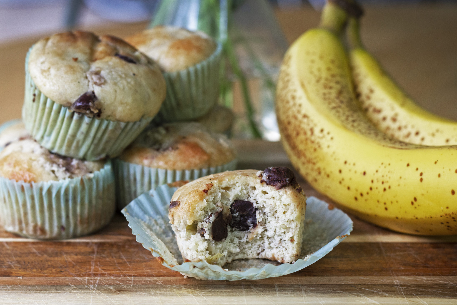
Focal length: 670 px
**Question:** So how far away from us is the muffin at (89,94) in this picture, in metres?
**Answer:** ~0.34 m

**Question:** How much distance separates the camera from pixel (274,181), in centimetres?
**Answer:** ~33 cm

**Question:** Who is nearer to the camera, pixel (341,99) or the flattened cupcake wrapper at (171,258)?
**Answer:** the flattened cupcake wrapper at (171,258)

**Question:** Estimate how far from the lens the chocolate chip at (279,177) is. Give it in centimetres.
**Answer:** ~33 cm

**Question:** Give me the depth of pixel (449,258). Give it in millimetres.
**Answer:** ~355 mm

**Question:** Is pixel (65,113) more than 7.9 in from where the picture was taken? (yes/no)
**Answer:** yes

